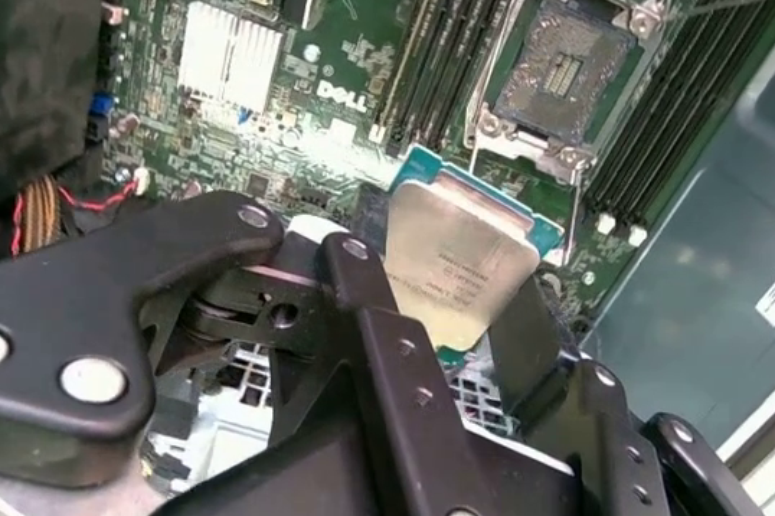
How wide is the finned silver heatsink seen at (231,52) from the gripper's point of view? Answer in cm. Tell me briefly.
Around 4.4 centimetres across.

Please report the distance between the lens and the finned silver heatsink seen at (231,52). Answer in cm. Answer in a sentence.
It's about 27.7 centimetres away.

